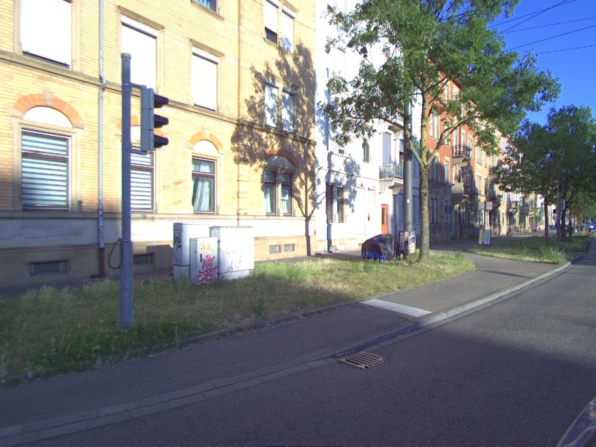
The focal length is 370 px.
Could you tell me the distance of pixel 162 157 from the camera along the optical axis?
11560 mm

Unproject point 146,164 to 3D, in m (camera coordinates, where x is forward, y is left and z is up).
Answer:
(11.39, 4.62, 1.75)

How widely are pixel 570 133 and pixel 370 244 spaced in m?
12.4

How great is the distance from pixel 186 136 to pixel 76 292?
6.33 meters

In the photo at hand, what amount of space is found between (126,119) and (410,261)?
9.81 metres

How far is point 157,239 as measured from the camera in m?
11.4

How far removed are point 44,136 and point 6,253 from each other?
2.89 metres

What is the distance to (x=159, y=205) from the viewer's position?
37.7 feet

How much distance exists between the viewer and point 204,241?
8.75 metres

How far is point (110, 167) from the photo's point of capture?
1036 centimetres

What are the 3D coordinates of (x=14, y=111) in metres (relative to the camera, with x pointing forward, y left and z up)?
(8.67, 6.56, 2.51)

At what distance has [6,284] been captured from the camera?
852 centimetres

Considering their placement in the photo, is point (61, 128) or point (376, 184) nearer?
point (61, 128)

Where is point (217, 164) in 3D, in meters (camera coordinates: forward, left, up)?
(13.30, 2.89, 2.04)

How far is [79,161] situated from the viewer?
9735mm

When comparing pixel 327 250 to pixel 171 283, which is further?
pixel 327 250

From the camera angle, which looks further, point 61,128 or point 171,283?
point 61,128

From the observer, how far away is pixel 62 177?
9723 millimetres

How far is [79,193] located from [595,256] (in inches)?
892

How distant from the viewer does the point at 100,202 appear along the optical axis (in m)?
10.0

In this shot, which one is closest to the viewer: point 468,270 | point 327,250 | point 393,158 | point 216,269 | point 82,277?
point 216,269

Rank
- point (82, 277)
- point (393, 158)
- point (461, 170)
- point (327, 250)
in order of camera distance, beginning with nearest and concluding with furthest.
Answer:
point (82, 277) < point (327, 250) < point (393, 158) < point (461, 170)

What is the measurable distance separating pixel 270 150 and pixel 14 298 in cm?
1022
